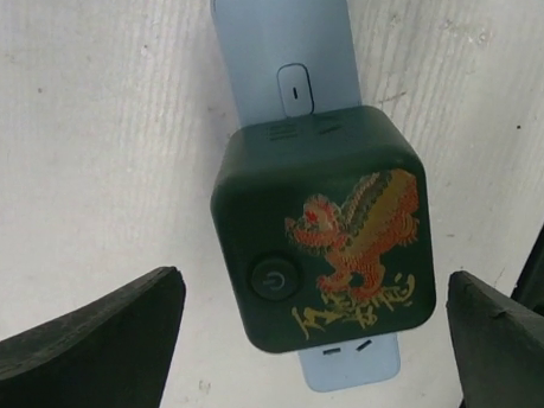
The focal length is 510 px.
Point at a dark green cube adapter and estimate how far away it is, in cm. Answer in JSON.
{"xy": [318, 193], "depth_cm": 12.9}
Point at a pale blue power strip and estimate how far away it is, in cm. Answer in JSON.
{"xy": [280, 7], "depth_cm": 16.7}
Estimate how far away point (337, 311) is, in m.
0.14
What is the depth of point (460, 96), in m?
0.21
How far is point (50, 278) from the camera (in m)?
0.23
